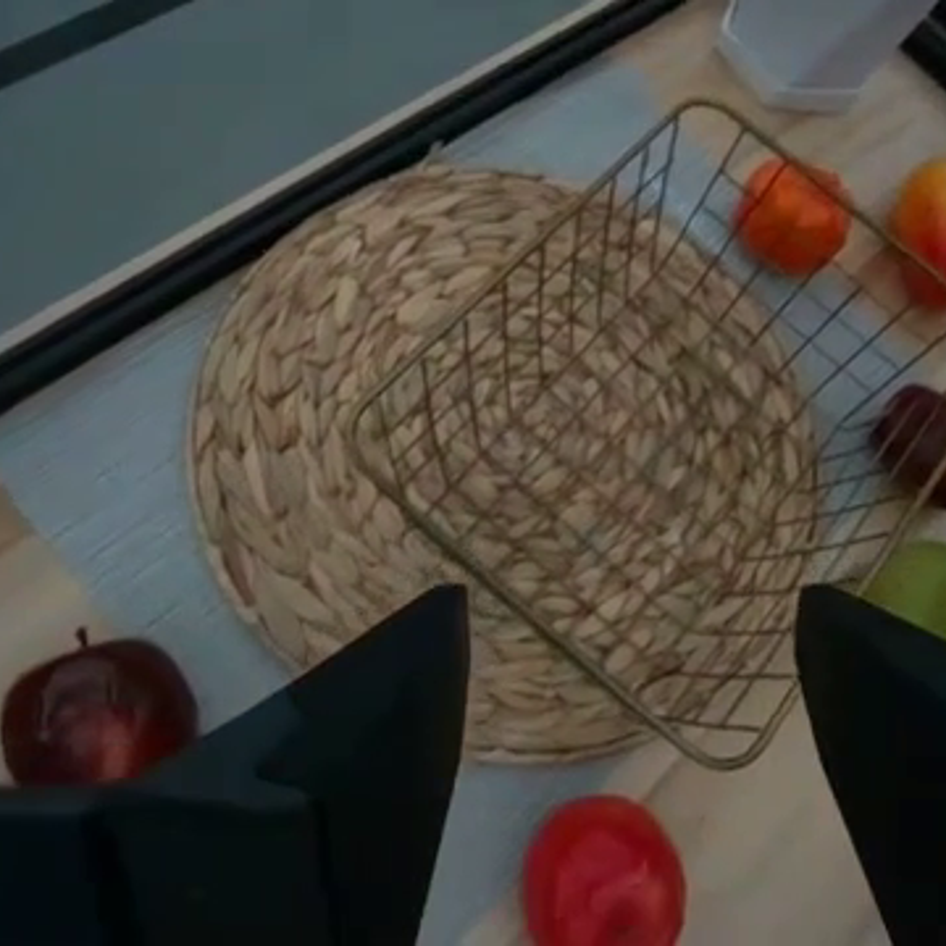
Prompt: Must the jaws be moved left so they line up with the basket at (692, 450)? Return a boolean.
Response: False

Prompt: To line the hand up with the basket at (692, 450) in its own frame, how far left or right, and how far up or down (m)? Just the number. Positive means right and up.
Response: (0.066, -0.106)

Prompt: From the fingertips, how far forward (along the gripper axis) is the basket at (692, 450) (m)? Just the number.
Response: 0.404

